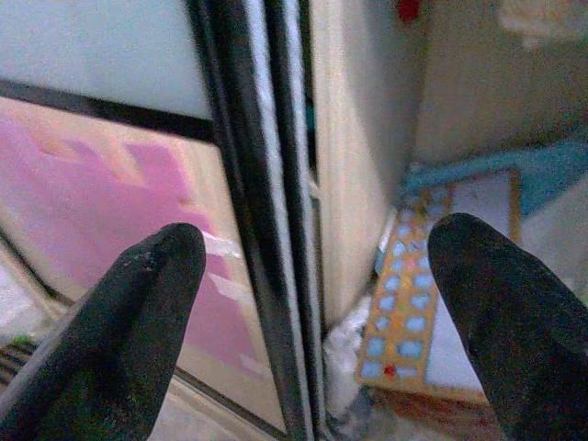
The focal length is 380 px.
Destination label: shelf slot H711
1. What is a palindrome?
A palindrome is a word or phrase that reads the same forwards and backwards.
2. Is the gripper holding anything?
No, the gripper's fingers are apart with nothing clearly held between them.
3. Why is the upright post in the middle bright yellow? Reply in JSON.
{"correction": "The upright post is not yellow; it is black with pale edges."}
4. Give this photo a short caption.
A blurry view past two dark gripper fingers shows a black upright post, a pink patterned panel and a beige item with blue squares.
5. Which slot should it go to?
Shelf slot H711
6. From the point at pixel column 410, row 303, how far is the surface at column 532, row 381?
20.0 inches
